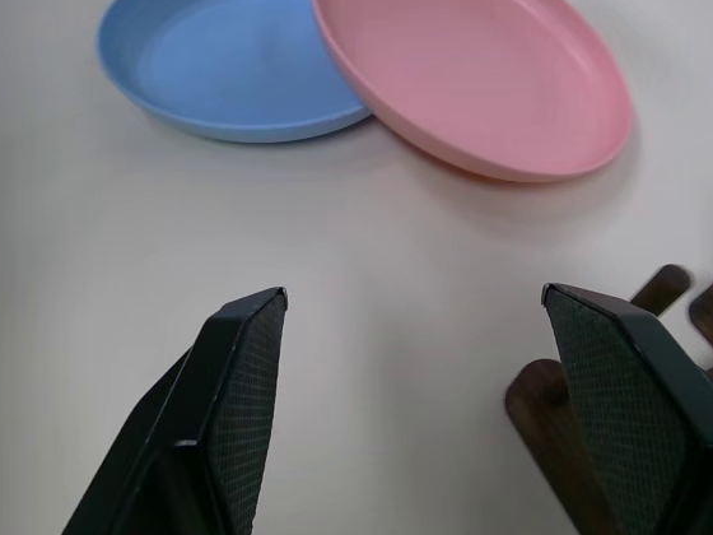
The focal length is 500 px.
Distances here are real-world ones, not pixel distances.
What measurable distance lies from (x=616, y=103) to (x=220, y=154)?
0.715 feet

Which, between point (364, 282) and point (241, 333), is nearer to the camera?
point (241, 333)

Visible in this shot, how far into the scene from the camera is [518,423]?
182 mm

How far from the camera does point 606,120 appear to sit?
0.272 meters

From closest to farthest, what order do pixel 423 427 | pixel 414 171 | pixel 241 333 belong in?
1. pixel 241 333
2. pixel 423 427
3. pixel 414 171

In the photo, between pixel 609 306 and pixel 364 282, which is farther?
pixel 364 282

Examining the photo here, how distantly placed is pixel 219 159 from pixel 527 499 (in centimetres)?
20.1

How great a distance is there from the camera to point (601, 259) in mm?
235

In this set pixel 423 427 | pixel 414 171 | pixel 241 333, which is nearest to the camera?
pixel 241 333

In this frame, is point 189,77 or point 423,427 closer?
point 423,427

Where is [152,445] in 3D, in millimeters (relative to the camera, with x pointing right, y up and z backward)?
(-25, -22, -61)

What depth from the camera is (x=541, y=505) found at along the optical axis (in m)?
0.172

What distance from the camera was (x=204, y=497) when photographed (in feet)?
0.211

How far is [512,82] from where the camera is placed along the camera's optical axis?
28.4cm

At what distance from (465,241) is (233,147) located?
0.126 m

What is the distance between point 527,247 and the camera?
0.236 metres

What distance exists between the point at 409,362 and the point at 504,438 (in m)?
0.044

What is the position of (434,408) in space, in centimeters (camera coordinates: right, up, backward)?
(2.9, -5.2, -18.8)

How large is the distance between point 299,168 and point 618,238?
0.160 m

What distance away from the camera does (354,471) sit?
17.2cm

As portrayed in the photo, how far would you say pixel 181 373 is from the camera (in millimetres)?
70

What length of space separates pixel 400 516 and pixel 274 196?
0.483 feet

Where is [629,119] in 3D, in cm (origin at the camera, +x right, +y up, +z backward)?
(14.7, 8.0, -26.6)
